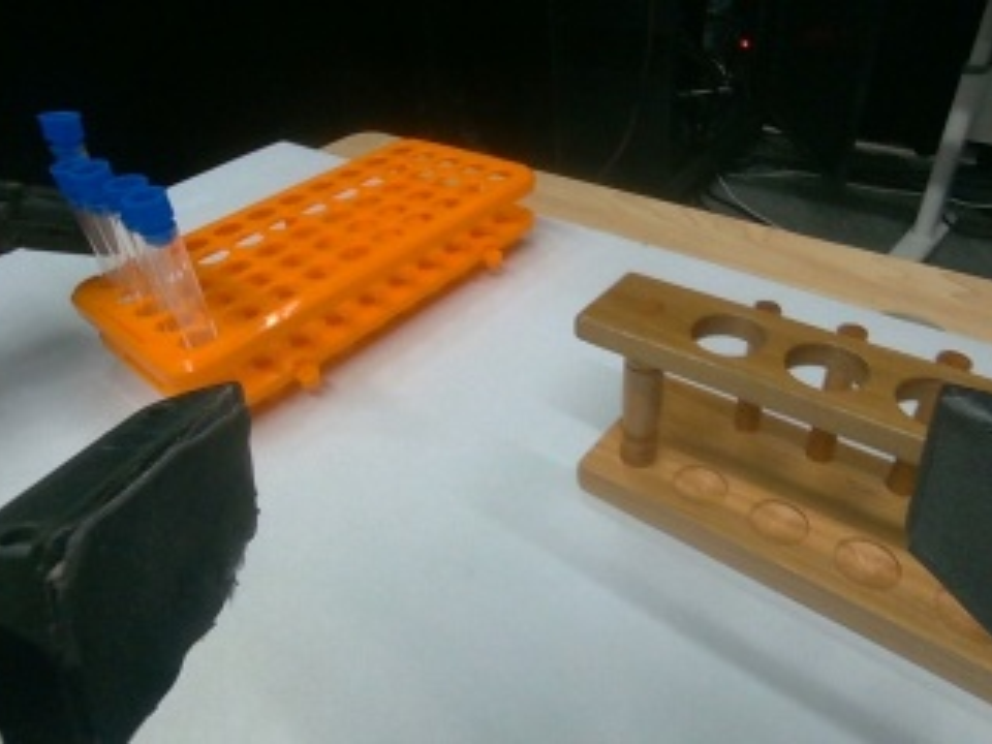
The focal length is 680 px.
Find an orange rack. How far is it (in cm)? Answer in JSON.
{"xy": [339, 252], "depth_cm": 35.3}
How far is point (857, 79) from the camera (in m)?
1.434
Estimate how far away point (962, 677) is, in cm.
19.8
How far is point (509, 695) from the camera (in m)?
0.211
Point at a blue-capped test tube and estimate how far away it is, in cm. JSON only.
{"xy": [147, 209], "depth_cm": 25.4}
